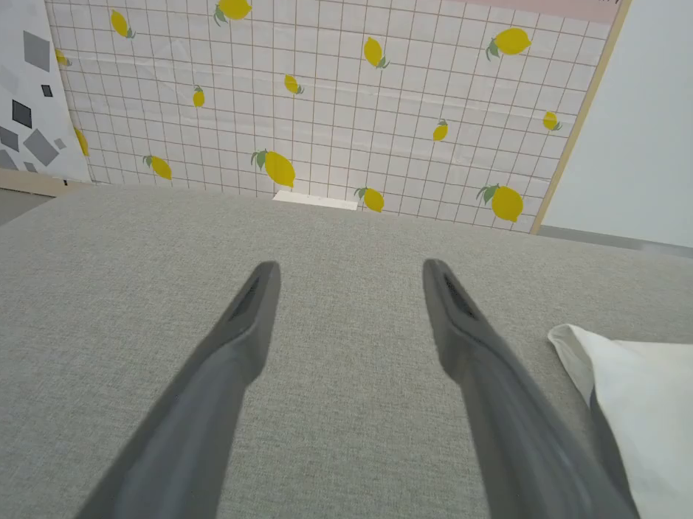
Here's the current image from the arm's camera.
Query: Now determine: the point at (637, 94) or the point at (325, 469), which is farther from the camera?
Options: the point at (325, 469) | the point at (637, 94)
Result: the point at (637, 94)
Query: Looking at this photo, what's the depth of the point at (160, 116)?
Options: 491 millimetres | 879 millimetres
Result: 879 millimetres
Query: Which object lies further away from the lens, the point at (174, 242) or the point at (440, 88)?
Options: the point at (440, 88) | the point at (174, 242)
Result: the point at (440, 88)
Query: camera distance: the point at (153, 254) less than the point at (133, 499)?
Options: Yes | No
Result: No
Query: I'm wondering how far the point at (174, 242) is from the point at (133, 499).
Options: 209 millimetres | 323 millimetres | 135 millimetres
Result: 323 millimetres
